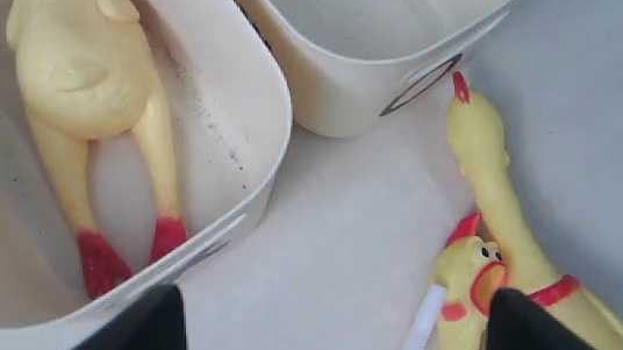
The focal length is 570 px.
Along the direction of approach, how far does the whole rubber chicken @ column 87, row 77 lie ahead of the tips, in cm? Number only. 22.6
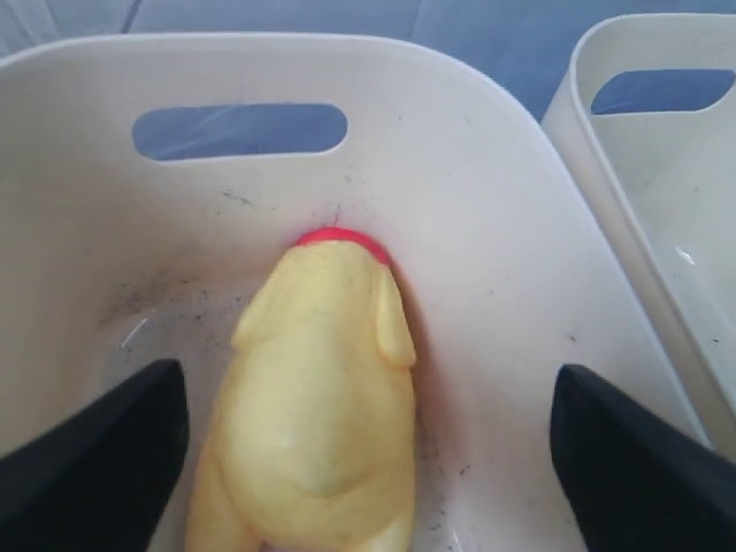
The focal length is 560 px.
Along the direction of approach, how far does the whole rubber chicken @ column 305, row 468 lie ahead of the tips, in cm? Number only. 4.3
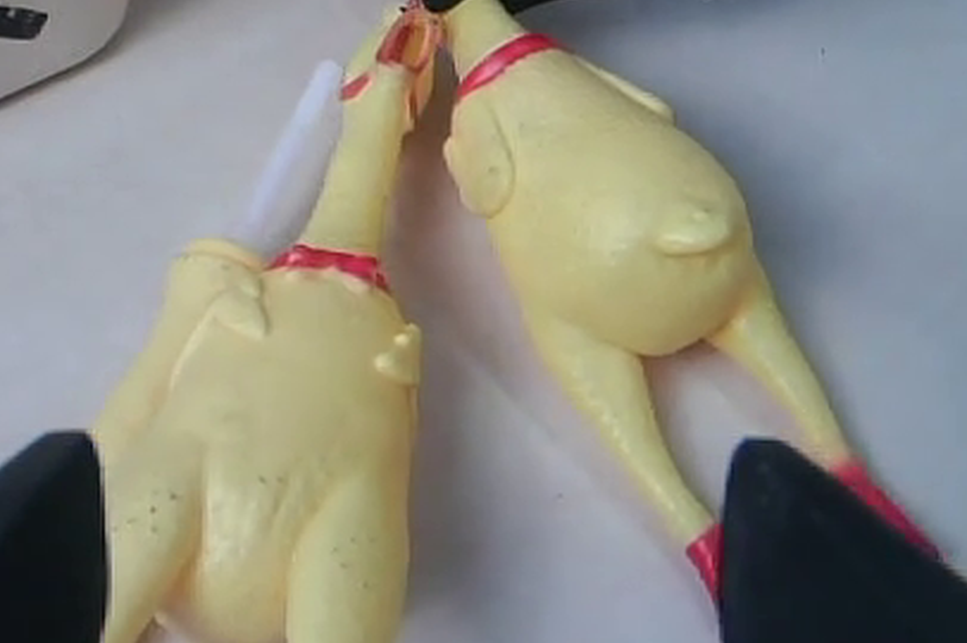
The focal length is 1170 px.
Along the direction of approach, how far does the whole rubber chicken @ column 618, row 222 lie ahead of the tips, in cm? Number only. 26.3
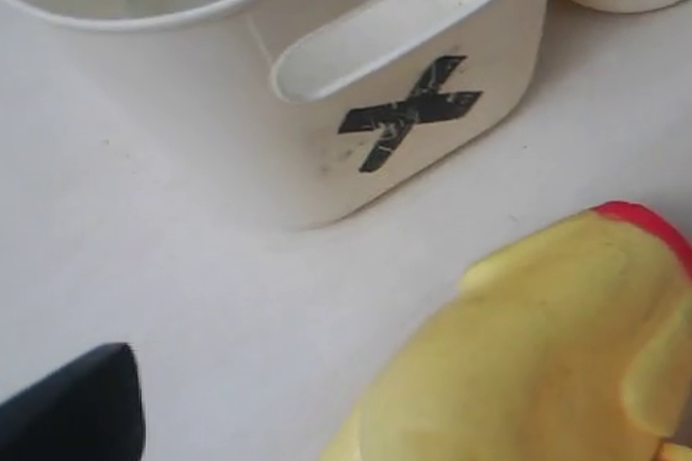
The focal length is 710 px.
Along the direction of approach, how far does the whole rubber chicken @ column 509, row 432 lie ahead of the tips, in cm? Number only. 5.1
